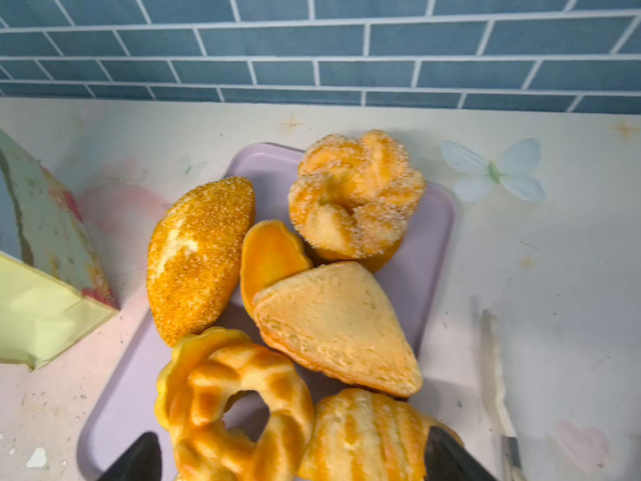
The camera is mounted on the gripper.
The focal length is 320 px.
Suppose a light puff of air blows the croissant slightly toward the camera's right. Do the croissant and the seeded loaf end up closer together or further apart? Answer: Further apart
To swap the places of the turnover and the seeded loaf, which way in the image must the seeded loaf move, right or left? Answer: Right
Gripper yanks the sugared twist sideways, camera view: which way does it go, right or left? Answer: Left
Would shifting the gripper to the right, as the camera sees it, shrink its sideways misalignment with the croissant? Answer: Yes
